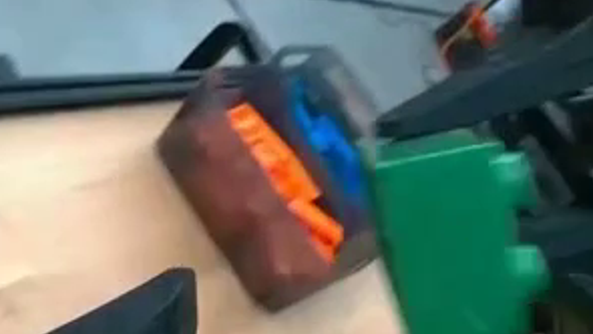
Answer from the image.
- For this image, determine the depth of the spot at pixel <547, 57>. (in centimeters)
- 14.8 centimeters
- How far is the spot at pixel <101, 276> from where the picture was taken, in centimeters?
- 43.2 centimeters
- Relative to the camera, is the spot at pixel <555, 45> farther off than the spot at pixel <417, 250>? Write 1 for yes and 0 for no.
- 1
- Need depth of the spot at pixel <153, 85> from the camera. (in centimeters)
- 56.7 centimeters
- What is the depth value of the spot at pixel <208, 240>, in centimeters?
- 52.6 centimeters
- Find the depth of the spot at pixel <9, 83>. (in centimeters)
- 44.9 centimeters
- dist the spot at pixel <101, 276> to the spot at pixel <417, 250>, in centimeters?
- 36.1 centimeters
